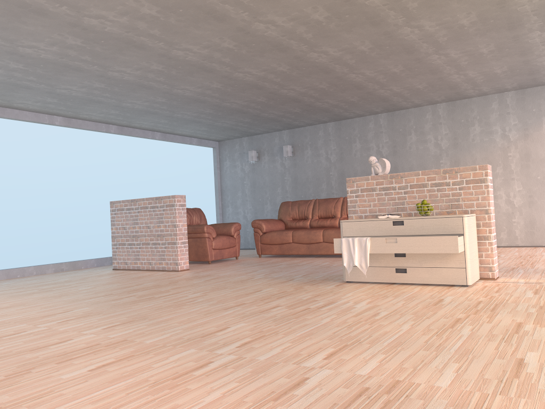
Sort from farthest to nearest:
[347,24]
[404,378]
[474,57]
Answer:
[474,57], [347,24], [404,378]

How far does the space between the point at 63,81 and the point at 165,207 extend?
6.76 ft

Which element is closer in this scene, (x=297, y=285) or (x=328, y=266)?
(x=297, y=285)

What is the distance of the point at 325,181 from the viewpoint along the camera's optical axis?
9304 millimetres

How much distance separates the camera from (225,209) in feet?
35.2

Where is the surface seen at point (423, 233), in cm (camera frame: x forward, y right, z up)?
(418, 134, -26)

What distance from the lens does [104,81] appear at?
5.84 m

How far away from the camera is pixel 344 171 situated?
358 inches

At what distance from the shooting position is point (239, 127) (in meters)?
9.25

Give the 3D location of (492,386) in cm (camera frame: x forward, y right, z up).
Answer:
(177, 83, -68)

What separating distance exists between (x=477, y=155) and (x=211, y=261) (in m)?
4.67

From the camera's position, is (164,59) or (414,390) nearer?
(414,390)

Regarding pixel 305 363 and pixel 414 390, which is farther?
pixel 305 363

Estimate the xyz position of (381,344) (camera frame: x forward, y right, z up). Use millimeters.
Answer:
(2409, 558, -716)

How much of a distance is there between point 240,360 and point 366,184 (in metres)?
3.08

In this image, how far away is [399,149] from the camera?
848 cm

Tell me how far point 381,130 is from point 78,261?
573 centimetres

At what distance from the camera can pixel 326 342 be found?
2.50 meters

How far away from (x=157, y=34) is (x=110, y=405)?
11.9ft

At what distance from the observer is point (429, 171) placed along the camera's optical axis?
4.60m

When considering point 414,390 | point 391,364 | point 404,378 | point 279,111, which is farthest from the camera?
point 279,111

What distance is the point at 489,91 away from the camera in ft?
24.4

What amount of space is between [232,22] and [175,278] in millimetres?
3051
